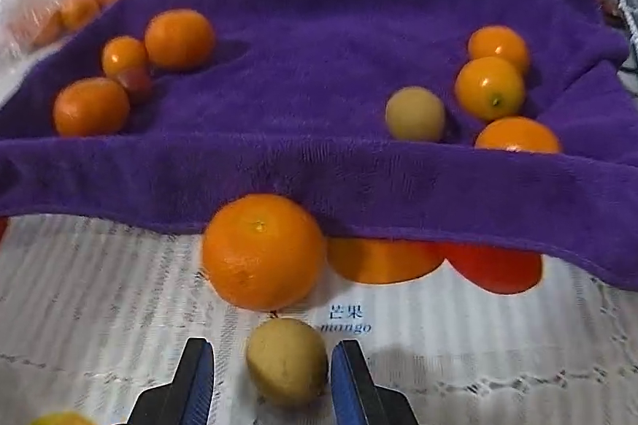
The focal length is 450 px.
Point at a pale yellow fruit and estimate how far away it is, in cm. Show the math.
Location: (283, 352)
Opposite edges: (286, 318), (286, 406)
Span in the image = 406 − 318 = 88 px
Actual span ≈ 2.5 cm
Distance = focal length × actual span / span in the image = 450 × 2.5 / 88 = 12.8 cm
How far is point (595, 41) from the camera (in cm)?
17.0
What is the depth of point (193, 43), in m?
0.252
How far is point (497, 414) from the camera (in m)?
0.115
